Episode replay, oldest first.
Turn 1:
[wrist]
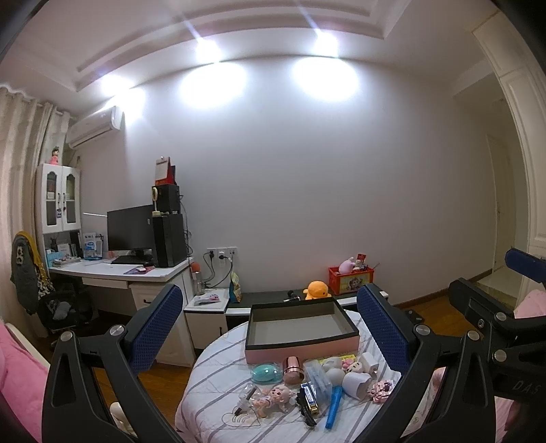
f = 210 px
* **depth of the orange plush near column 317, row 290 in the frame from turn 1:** 137 centimetres
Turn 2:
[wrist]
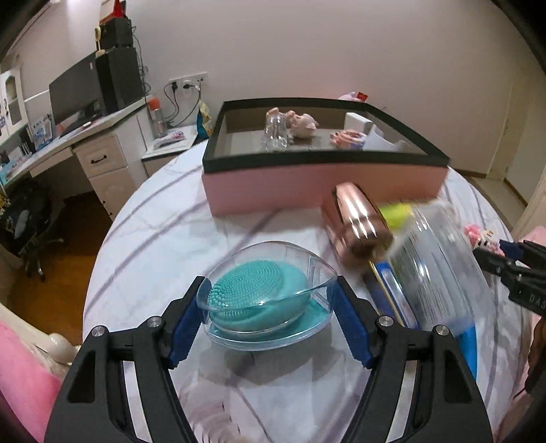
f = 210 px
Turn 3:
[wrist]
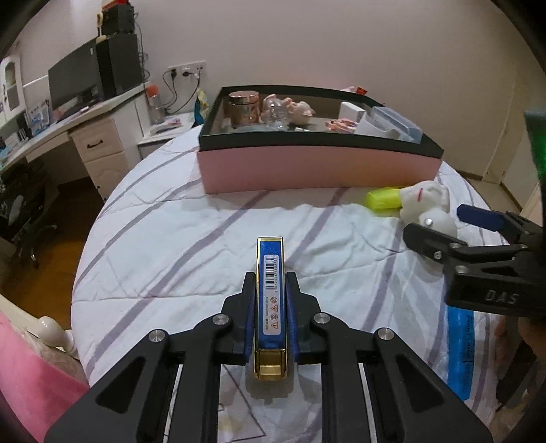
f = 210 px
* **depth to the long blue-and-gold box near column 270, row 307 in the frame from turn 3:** 9 centimetres
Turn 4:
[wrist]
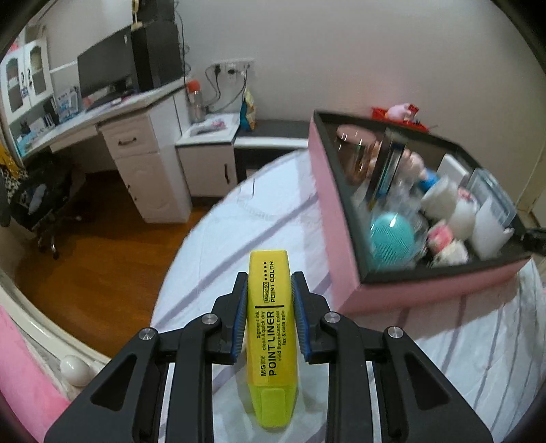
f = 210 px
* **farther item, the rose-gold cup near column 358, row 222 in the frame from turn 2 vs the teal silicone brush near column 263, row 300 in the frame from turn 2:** The rose-gold cup
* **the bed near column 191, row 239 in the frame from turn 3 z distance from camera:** 15 centimetres
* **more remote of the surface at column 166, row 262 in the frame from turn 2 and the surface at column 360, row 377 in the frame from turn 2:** The surface at column 166, row 262 in the frame from turn 2
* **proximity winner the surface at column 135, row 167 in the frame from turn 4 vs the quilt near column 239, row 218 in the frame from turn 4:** The quilt near column 239, row 218 in the frame from turn 4
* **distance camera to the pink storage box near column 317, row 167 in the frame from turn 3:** 19 centimetres
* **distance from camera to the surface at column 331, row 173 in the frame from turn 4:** 16 centimetres
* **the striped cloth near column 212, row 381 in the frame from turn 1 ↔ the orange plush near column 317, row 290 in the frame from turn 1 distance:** 112 centimetres
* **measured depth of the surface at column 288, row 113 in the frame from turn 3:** 28 centimetres
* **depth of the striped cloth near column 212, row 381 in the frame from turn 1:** 35 centimetres
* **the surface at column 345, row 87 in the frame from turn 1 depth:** 158 centimetres
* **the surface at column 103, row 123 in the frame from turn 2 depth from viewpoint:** 63 centimetres
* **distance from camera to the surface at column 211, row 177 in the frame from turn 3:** 18 centimetres
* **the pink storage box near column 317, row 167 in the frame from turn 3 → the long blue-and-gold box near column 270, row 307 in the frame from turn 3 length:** 14 centimetres
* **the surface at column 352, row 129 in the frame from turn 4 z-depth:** 21 centimetres
